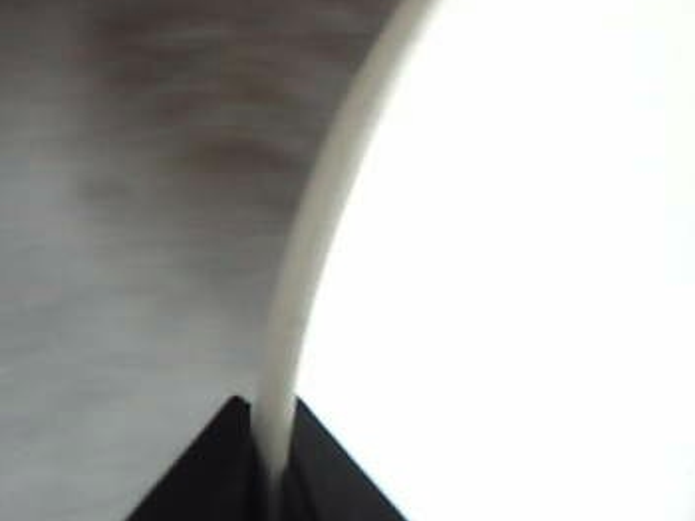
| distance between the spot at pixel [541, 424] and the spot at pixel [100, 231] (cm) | 9.7 |
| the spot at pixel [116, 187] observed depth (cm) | 18.7 |
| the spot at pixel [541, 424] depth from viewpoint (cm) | 15.6 |
